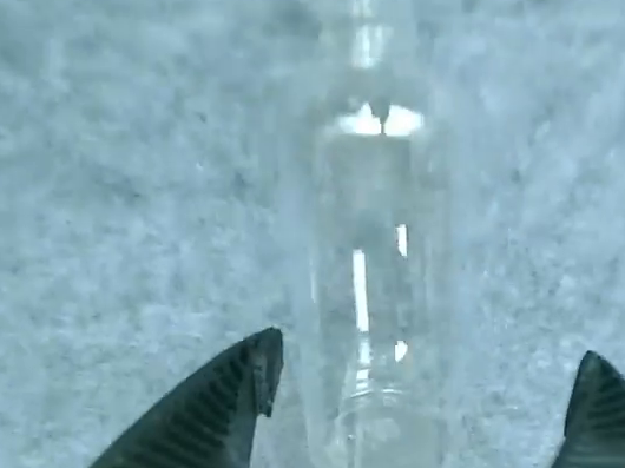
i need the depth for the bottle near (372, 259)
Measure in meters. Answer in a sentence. I'd estimate 0.146 metres.
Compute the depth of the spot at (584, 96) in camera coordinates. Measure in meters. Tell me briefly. Close to 0.130 metres.
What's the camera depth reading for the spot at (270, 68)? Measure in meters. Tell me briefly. 0.130 metres.
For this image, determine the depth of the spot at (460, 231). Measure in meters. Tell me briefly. Roughly 0.143 metres.
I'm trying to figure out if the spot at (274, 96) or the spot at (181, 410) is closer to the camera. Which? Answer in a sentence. I'd say the spot at (181, 410).
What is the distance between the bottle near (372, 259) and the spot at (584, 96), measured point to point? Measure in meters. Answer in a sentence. My estimate is 0.067 metres.
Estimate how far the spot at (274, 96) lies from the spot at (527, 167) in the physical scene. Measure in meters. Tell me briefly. Approximately 0.067 metres.
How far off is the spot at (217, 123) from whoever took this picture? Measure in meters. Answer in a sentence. The spot at (217, 123) sits about 0.135 metres away.
